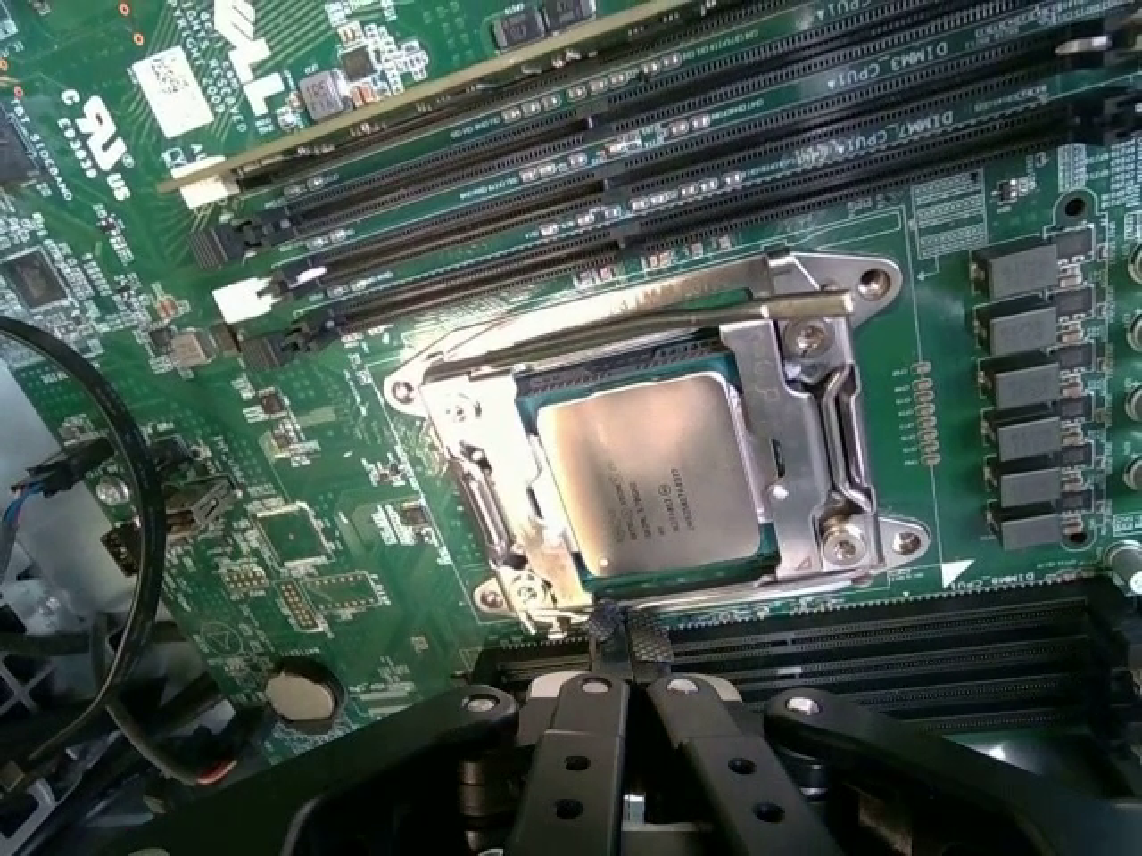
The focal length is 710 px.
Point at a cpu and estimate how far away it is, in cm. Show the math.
Location: (664, 484)
Edge pixels: (562, 499), (746, 461)
Size in the image = sqrt((746 - 562)^2 + (499 - 461)^2) = 188 px
Real size ≈ 3.8 cm
Distance from the camera = focal length * real size / size in the image = 710 * 3.8 / 188 = 14.4 cm
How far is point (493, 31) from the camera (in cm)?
11.6
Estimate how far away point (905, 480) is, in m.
0.140
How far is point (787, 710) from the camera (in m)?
0.098
